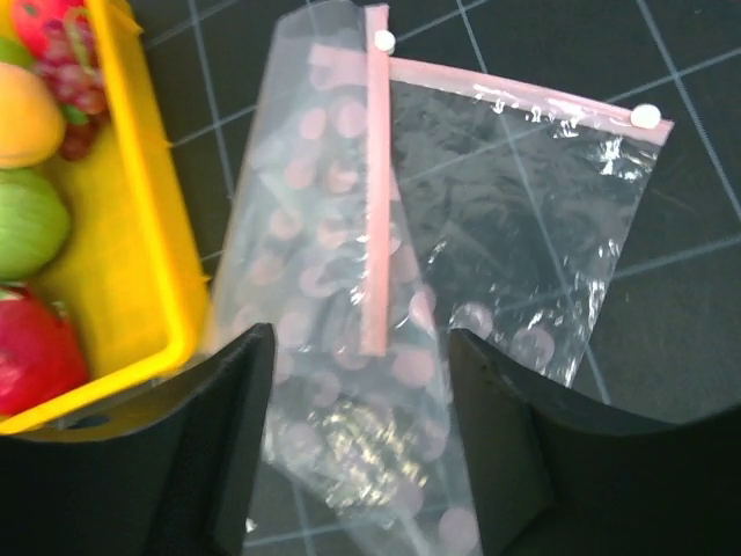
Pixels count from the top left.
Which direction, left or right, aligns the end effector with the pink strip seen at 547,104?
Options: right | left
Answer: right
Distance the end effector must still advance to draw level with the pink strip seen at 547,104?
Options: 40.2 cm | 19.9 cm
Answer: 19.9 cm
